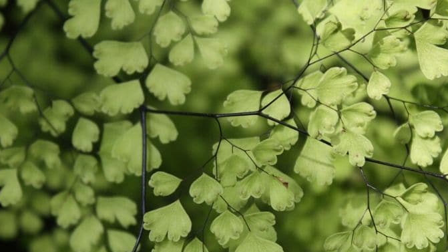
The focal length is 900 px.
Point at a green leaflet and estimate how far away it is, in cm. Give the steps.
Location: (433, 52)
Endpoints: (426, 22), (439, 77)
Size in the image = sqrt((439 - 426)**2 + (77 - 22)**2) = 57 px
Real size ~ 1.5 cm
Distance = focal length * real size / size in the image = 900 * 1.5 / 57 = 23.7 cm
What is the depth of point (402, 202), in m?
0.247
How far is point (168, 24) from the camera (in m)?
0.251
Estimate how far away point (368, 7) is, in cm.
23.9
